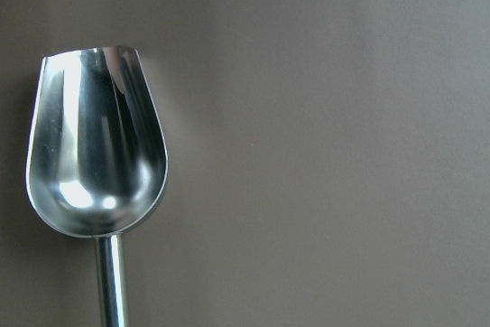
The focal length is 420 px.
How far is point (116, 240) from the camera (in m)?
0.288
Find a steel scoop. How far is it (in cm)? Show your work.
Pixel: (94, 159)
Edges: (30, 203), (147, 215)
Span in the image = √((147 − 30)² + (215 − 203)²) = 118 px
Actual span ≈ 7.9 cm
Distance from the camera = focal length × actual span / span in the image = 420 × 7.9 / 118 = 28.1 cm
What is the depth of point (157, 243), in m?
0.332
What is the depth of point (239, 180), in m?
0.336
